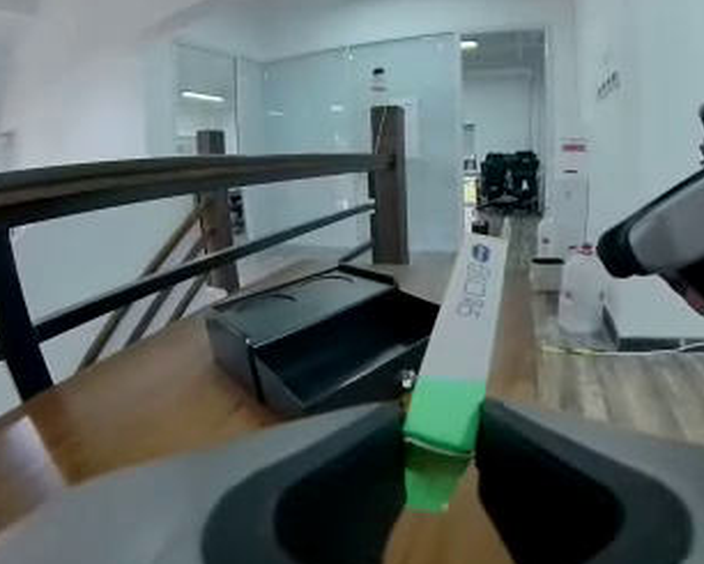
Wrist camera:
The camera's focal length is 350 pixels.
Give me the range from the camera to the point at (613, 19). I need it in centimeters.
Close to 122.8 cm.

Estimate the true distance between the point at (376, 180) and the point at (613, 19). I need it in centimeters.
It's about 165.6 cm.

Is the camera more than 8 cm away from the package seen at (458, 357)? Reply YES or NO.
YES

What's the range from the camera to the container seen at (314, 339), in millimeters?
About 432 mm.

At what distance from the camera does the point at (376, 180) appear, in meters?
1.629 m.

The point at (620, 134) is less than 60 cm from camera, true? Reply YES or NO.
NO

